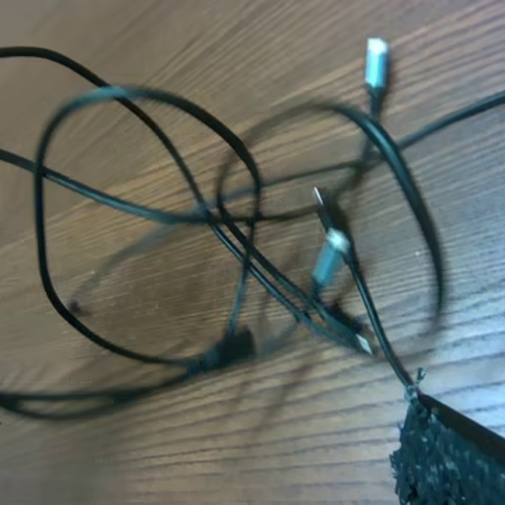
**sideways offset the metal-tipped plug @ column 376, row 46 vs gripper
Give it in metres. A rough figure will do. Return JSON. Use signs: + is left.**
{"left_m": -0.11}

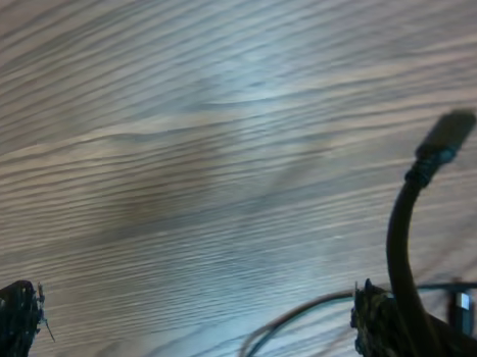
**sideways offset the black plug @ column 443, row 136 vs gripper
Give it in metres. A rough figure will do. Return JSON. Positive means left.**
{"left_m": -0.17}

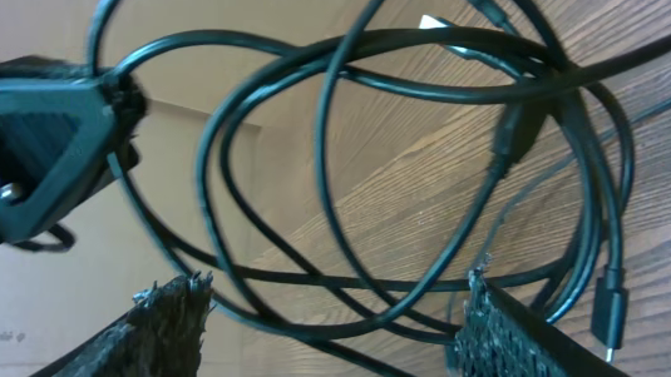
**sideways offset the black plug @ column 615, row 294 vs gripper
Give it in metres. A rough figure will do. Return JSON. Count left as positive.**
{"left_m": -0.09}

